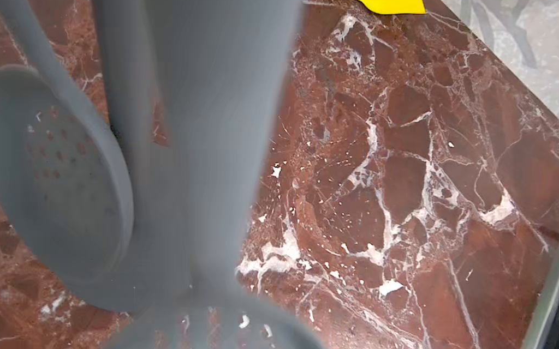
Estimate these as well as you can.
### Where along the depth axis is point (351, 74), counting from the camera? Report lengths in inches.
Looks like 18.2 inches.

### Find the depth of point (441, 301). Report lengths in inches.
That's 15.6 inches.

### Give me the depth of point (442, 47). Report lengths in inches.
21.4 inches.

